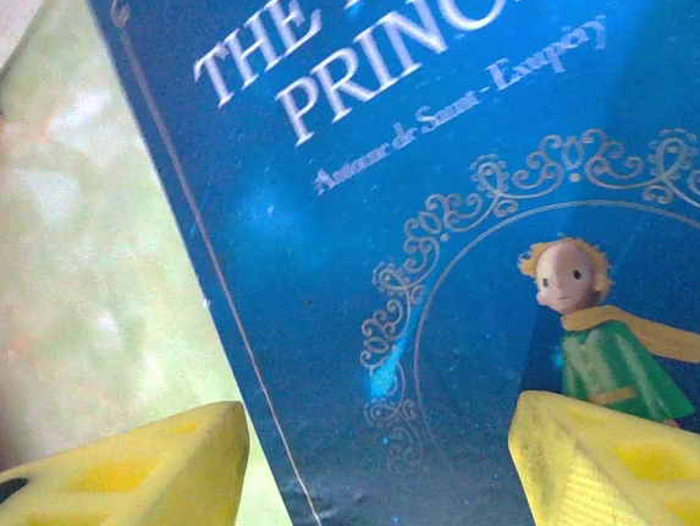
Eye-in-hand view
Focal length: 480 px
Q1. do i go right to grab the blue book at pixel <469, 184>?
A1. yes

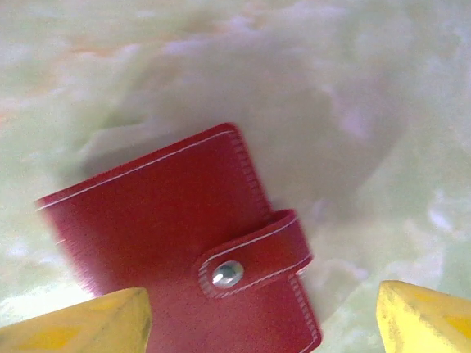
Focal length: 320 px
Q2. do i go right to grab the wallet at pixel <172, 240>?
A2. no

